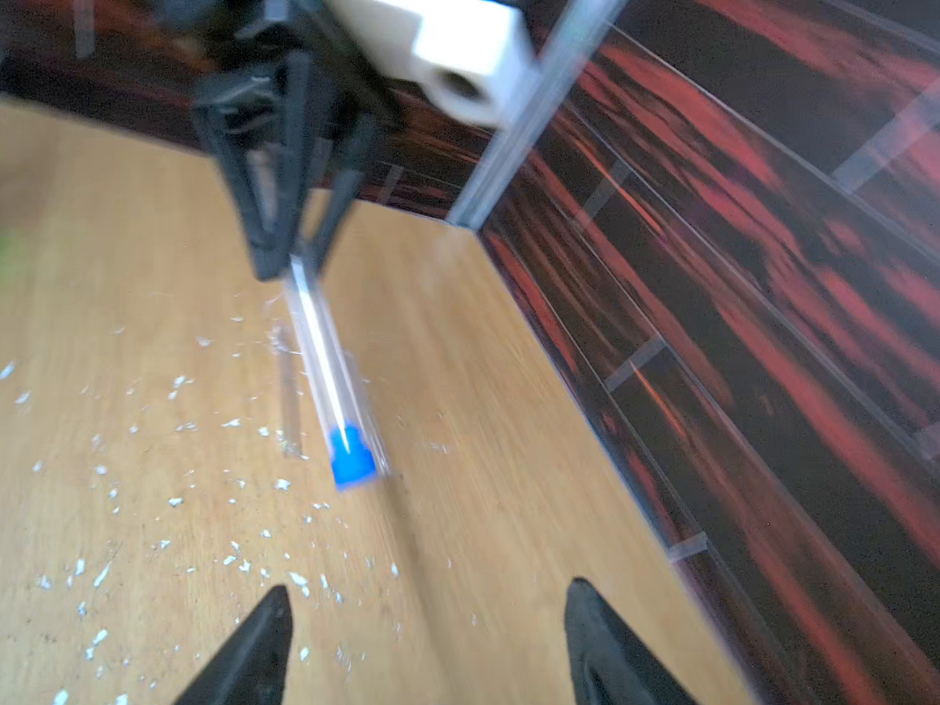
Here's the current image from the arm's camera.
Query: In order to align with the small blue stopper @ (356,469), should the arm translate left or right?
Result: left
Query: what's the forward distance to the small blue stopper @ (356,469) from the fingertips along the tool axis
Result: 5.9 cm more.
